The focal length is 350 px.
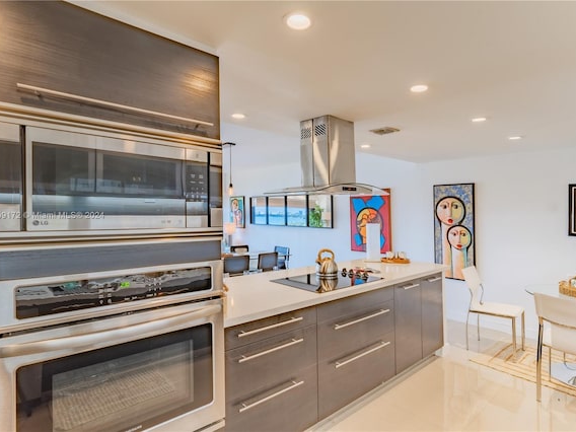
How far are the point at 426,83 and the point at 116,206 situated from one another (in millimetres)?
1796

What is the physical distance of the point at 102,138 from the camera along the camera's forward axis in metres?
1.31

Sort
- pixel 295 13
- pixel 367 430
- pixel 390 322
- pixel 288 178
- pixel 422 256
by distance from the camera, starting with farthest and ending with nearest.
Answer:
pixel 288 178
pixel 422 256
pixel 390 322
pixel 367 430
pixel 295 13

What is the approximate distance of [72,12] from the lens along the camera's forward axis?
4.18 feet

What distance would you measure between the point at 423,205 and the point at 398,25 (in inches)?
159

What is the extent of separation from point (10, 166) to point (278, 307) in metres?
1.40

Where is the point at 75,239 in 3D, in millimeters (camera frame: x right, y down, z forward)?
(-751, 84, 1258)

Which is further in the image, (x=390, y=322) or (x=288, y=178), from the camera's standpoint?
(x=288, y=178)

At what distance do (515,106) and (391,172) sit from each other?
2.98m

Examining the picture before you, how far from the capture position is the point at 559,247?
400cm

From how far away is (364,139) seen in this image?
3.55 m

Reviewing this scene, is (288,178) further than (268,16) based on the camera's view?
Yes

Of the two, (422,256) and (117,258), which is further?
(422,256)

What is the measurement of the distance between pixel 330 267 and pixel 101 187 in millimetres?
2035

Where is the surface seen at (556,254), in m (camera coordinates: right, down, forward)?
(3.18, 0.45, 4.02)

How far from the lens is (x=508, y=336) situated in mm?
4190

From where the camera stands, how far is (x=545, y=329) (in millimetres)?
3203

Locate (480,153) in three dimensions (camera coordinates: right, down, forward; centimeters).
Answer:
(243, -79, 432)

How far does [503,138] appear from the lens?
3.45 m

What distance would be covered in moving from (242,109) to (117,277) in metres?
1.62

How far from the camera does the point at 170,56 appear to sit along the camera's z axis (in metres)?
1.52

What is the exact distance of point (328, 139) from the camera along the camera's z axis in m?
2.77

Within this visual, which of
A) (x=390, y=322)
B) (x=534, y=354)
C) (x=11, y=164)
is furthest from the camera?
(x=534, y=354)
